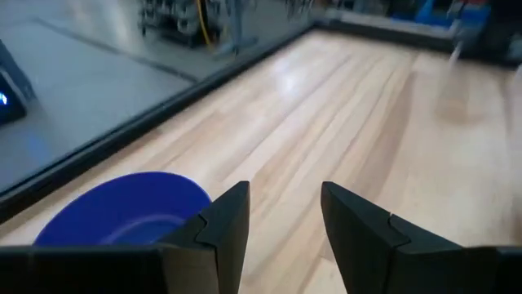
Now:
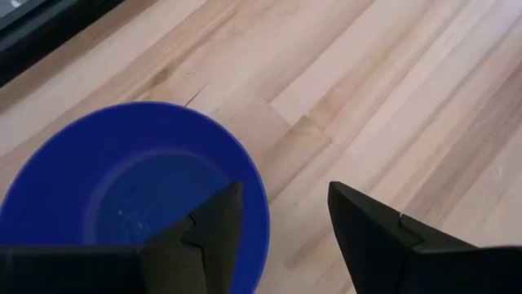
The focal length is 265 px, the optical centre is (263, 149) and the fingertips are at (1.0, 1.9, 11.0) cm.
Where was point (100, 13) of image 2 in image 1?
[111, 153]
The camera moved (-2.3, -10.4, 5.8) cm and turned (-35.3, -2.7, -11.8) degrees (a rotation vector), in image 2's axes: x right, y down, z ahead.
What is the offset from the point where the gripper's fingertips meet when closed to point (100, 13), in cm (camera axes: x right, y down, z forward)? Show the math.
Same point in image 1: (111, 153)
Lens distortion: small
Corrected for the turn = (111, 153) rotated by (35.3, 2.7, 11.8) degrees = (114, -71)
Parallax in y = -71 - 13 = -84 px
Pixels from centre = -71 - 149 = -220 px
Depth = (focal length · move down - pixels from centre · move ahead) / parallax = (265 · (-10.4) - (-220) · 5.8) / (-84) = (-2756 - (-1276)) / (-84) = -1480 / (-84) = 17.6 cm
Right of the camera ≈ -11.0 cm
Down from the camera ≈ -9.1 cm
From the fingertips = (right, down, depth) - fingertips = (-11.0, -9.1, 17.6) - (1.0, 1.9, 11.0) = (-12.0, -11.0, 6.6) cm
Between the fingers? no
